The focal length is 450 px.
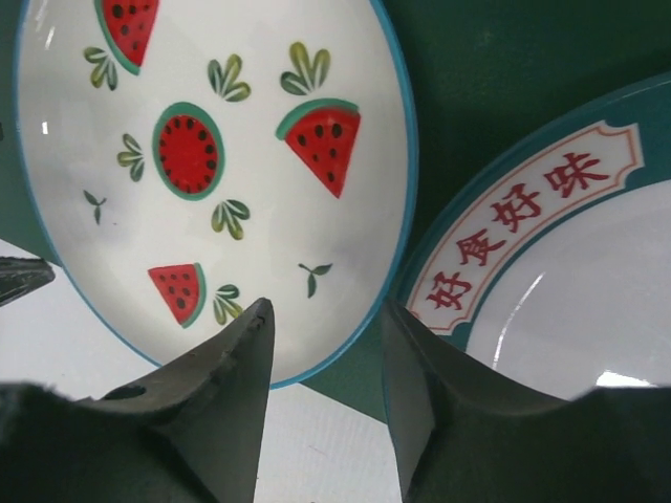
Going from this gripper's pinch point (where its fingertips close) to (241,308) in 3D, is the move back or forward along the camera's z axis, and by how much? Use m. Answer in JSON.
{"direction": "forward", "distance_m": 0.058}

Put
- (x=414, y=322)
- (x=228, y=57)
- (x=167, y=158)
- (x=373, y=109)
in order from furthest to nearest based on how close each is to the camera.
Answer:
(x=167, y=158)
(x=228, y=57)
(x=373, y=109)
(x=414, y=322)

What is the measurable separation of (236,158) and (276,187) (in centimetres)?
2.2

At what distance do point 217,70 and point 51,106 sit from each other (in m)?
0.102

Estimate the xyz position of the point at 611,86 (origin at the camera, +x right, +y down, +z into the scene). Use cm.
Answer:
(8.0, -4.8, 13.1)

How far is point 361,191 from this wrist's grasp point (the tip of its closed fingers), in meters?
0.046

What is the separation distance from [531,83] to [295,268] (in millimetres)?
108

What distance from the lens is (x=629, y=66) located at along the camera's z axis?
0.129 meters

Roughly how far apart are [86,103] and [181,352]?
13.0 cm

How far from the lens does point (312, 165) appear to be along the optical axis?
6.80 inches

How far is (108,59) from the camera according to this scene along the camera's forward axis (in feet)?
0.670

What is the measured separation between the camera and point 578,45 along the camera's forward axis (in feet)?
0.437

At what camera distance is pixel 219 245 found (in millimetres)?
204

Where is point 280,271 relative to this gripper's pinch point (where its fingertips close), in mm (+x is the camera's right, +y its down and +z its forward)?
(-21, -10, 42)

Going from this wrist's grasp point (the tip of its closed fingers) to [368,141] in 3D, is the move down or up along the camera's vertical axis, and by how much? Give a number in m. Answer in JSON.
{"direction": "up", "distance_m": 0.058}

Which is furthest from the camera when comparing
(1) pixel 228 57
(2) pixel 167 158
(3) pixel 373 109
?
(2) pixel 167 158

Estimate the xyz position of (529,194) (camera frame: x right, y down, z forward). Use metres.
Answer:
(0.057, -0.017, 0.134)

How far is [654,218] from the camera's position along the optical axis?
131 mm

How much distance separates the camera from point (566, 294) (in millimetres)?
149

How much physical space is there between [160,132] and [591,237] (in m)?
0.176

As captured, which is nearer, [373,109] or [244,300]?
[373,109]

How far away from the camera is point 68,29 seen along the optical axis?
207mm

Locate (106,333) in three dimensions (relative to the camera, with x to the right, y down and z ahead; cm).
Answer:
(-14.2, 5.1, 27.6)

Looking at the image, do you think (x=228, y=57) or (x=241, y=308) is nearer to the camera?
(x=228, y=57)

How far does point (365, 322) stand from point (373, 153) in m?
0.060

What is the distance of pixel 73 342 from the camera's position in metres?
0.295

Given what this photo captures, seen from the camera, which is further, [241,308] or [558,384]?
[241,308]
